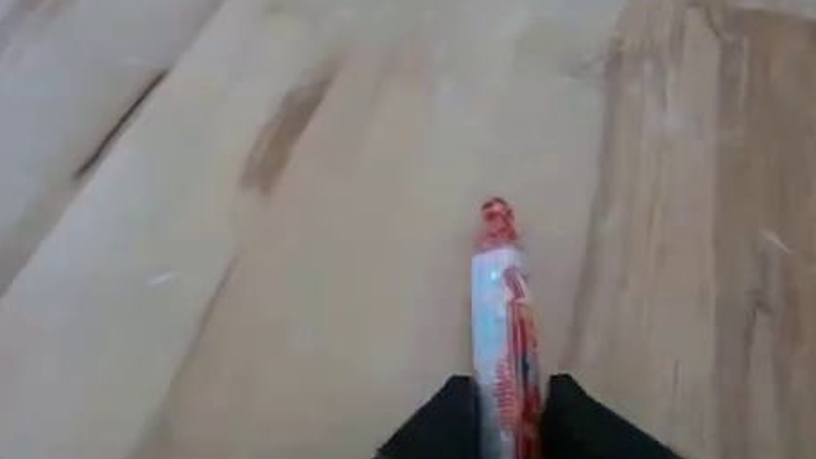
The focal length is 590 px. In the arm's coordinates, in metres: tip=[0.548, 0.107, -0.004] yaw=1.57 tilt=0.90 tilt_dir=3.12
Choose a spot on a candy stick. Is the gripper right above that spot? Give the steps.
Candy stick: pixel (501, 341)
Going straight down, the gripper lands at: (510, 405)
Offset right in the image: about -0.003 m
Offset up in the image: about 0.004 m
Image right, in the arm's axes = (cos(yaw), sin(yaw)) = (cos(1.57), sin(1.57)) = (0.001, 1.000)
Image up, in the arm's axes = (-sin(yaw), cos(yaw)) = (-1.000, 0.001)
Move = offset right * image right + offset up * image up = -0.003 * (0.001, 1.000) + 0.004 * (-1.000, 0.001) = (-0.004, -0.003) m
Target = tip + move = (0.548, 0.107) + (-0.004, -0.003) = (0.544, 0.104) m
Length of the move = sqrt((-0.004)^2 + (-0.003)^2) = 0.005 m
Lined up (within 0.02 m)? 0.005 < 0.02, so yes
